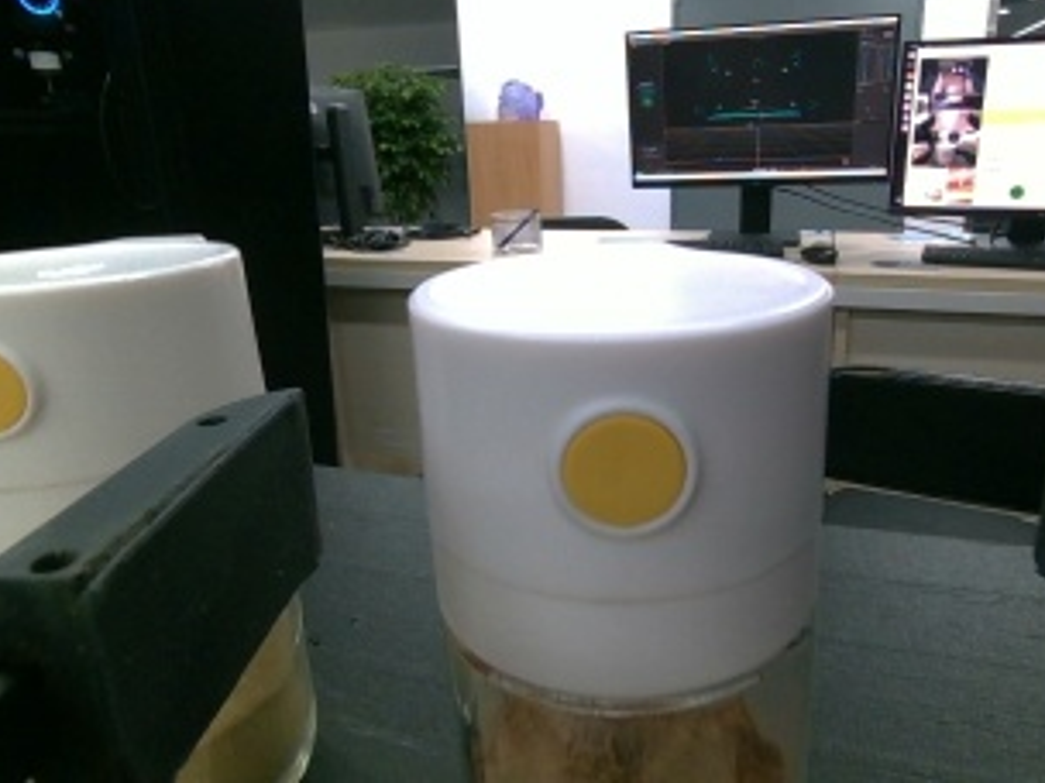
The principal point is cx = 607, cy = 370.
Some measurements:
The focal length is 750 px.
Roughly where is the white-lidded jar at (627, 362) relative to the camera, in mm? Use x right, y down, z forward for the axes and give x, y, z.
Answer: (2, -1, 80)
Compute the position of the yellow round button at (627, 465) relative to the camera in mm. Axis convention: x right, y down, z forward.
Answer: (2, 11, 83)
